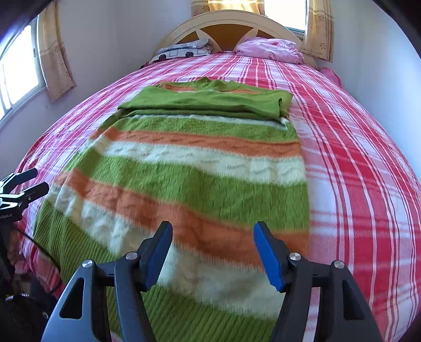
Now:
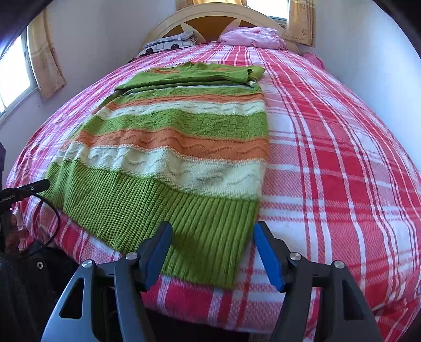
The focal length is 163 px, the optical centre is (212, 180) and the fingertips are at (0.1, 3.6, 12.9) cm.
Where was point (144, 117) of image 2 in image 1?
[147, 167]
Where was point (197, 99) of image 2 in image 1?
[218, 145]
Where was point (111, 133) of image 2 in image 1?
[106, 186]
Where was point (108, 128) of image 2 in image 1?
[104, 173]
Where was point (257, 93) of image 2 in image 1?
[294, 142]
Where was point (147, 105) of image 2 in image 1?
[152, 144]
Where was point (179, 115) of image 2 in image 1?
[194, 180]
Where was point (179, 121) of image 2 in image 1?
[194, 192]
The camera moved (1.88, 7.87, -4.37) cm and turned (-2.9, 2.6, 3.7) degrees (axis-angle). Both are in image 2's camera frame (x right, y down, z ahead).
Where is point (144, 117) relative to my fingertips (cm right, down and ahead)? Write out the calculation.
Same point in image 1: (147, 167)
Lens distortion: too large to triangulate
Estimated depth ≈ 21.9 cm
Right of the camera ≈ -10.4 cm
Down from the camera ≈ -9.7 cm
From the fingertips = (right, down, depth) − fingertips = (-10.4, -9.7, 21.9) − (0.1, 3.6, 12.9) = (-10.5, -13.3, 9.0) cm
Is that point where the fingertips would close? no
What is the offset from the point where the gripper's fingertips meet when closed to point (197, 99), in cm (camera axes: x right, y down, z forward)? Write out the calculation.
Same point in image 1: (218, 145)
Lens distortion: too large to triangulate
Estimated depth ≈ 23.4 cm
Right of the camera ≈ -2.3 cm
Down from the camera ≈ -12.9 cm
From the fingertips = (right, down, depth) − fingertips = (-2.3, -12.9, 23.4) − (0.1, 3.6, 12.9) = (-2.4, -16.5, 10.5) cm
Is that point where the fingertips would close? no
